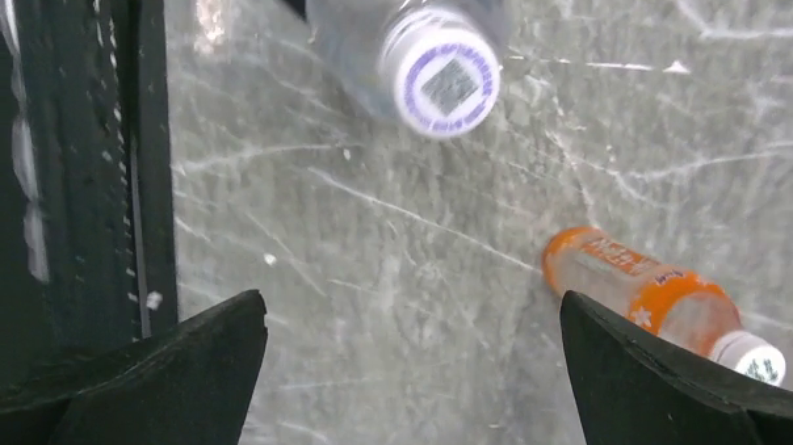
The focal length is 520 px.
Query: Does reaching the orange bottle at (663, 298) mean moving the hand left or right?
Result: right
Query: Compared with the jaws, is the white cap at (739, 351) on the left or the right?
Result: right
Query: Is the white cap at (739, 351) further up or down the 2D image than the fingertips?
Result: down
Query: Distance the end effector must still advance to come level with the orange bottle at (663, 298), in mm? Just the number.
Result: 87
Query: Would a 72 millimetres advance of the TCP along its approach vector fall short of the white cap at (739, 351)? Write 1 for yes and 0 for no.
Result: 0
